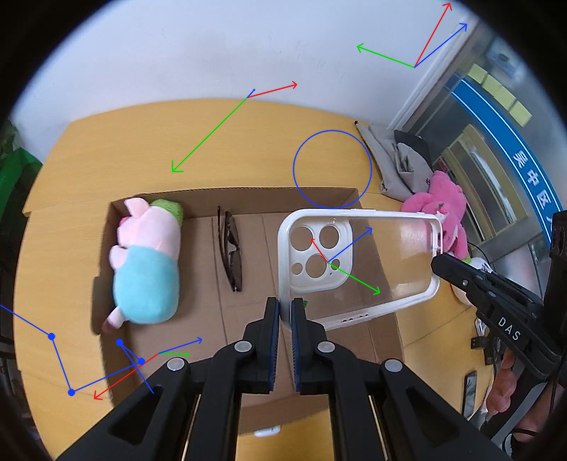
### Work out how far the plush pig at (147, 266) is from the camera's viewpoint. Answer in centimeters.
22.8cm

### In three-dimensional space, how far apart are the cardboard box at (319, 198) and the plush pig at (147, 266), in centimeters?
30.6cm

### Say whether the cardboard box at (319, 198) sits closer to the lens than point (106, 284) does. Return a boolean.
false

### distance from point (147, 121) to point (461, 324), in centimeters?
106.7cm

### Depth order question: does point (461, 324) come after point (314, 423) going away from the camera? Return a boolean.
true

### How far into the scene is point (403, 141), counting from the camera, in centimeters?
67.4cm

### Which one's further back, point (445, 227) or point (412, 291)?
point (445, 227)

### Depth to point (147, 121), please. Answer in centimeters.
43.5cm

